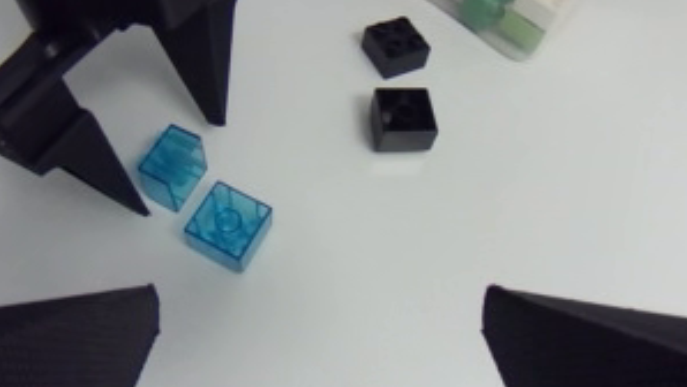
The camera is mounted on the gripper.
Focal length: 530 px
**Question:** Is distance camera to the spot at pixel (346, 233) smaller than 13 centimetres? Write 1 for yes and 0 for no.
**Answer:** 0

**Question:** Okay, the spot at pixel (236, 270) versus the spot at pixel (621, 63): which one's closer to the camera?
**Answer:** The spot at pixel (236, 270).

**Question:** what is distance of the spot at pixel (171, 367) to the camera
A rough figure will do. Write numbers in words.
**Answer:** Twenty-three centimetres.

**Question:** Please report the distance between the lens and the spot at pixel (674, 240). A rough figure will do. Write numbers in words.
**Answer:** Thirty centimetres.

